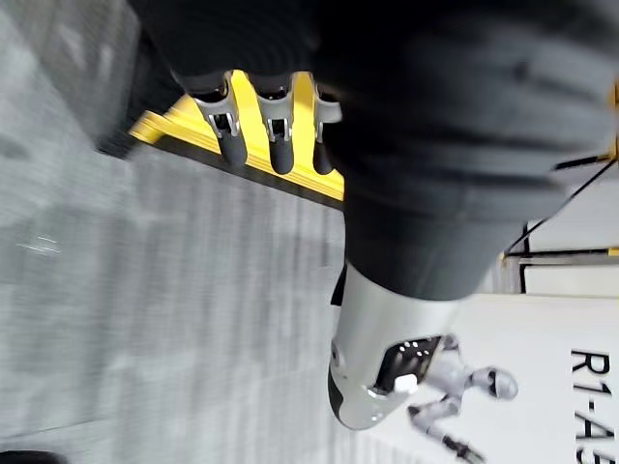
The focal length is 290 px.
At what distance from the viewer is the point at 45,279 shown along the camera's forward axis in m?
0.429

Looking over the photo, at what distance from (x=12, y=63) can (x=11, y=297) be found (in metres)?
0.343

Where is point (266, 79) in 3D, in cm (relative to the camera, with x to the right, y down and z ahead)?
(-2.0, -5.8, 10.8)

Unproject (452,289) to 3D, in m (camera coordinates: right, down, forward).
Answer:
(0.032, 0.013, 0.071)

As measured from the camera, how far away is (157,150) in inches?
22.12

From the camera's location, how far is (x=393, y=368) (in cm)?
10.3

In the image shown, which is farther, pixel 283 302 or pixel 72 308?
pixel 283 302

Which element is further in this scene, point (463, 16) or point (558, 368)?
point (558, 368)

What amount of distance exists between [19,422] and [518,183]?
2.050 ft

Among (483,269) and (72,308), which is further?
(72,308)

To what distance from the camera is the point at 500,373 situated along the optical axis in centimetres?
68.7

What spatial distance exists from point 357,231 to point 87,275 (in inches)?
21.74

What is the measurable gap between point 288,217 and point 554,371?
2.302 ft

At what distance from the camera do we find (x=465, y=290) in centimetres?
7.5

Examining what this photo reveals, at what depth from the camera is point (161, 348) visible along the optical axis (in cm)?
53.4

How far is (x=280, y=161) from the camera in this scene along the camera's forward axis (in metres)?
0.192

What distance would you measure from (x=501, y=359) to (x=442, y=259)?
2.617 feet

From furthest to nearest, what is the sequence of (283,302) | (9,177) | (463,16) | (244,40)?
(283,302) → (9,177) → (244,40) → (463,16)

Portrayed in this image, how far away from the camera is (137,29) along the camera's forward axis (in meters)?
0.549

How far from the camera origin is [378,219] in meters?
0.067

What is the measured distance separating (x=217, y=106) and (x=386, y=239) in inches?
4.03

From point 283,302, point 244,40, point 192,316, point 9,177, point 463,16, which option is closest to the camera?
point 463,16

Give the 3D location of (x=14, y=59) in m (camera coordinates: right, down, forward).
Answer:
(-0.456, -0.265, 0.420)
